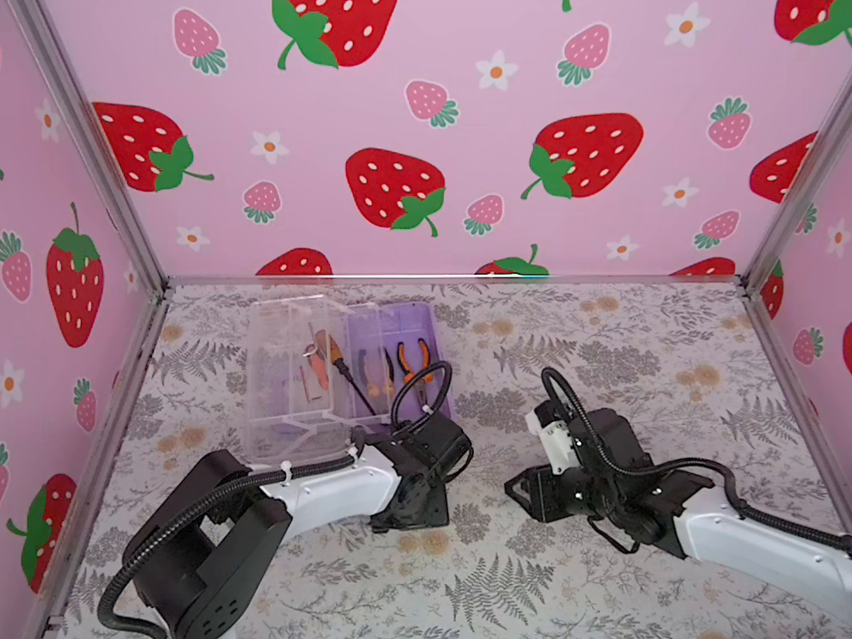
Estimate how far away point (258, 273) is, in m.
1.273
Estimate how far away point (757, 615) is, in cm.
84.2
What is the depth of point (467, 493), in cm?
95.6
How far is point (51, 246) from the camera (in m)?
0.944
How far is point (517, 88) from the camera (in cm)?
97.3
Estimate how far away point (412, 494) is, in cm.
69.6
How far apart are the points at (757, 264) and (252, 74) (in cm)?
99.6
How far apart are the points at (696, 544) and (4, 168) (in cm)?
93.9
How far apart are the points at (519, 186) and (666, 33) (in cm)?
32.5
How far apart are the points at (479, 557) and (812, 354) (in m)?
0.697
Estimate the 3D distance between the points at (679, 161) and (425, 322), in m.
0.522
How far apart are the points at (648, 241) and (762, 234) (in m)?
0.214
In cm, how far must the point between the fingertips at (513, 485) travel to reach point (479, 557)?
11.7
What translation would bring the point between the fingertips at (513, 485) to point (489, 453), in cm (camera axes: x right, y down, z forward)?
-1.9, -2.1, 12.7
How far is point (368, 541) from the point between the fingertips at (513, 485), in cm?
22.7
